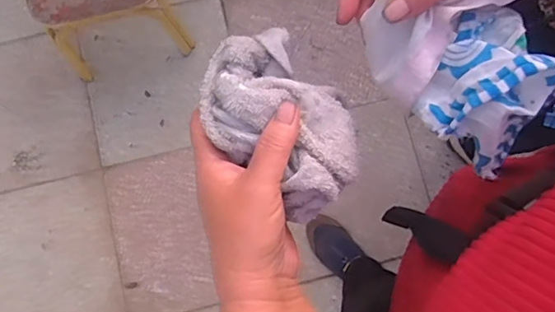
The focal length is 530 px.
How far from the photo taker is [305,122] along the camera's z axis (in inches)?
12.83

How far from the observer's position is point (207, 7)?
1547mm

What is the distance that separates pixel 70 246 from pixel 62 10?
0.64 meters

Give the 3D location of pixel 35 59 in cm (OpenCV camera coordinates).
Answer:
(-68.8, -27.6, 149.8)

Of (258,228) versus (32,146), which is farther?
(32,146)

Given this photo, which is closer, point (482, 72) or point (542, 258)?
point (542, 258)

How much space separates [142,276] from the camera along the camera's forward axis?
1409 mm

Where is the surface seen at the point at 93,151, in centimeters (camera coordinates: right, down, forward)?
(-50.9, -1.3, 146.9)

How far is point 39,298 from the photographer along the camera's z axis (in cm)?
141.4

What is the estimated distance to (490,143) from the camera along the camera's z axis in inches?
12.23

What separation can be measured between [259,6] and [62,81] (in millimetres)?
609

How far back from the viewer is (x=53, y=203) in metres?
1.45

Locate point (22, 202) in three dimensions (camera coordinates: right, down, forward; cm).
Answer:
(-69.2, 12.5, 145.4)

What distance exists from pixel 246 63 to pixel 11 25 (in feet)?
4.93

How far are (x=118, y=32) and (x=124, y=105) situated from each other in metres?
0.22

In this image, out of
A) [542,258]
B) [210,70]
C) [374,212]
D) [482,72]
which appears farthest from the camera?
[374,212]

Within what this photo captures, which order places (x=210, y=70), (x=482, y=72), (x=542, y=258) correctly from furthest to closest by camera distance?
(x=210, y=70)
(x=482, y=72)
(x=542, y=258)

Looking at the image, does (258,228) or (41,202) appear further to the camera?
(41,202)

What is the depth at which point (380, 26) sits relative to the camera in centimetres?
31.7

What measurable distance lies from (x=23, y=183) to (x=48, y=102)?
23.3cm

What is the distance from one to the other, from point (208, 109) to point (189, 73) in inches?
46.78

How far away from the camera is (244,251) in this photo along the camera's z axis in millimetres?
309

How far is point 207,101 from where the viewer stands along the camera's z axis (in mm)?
337
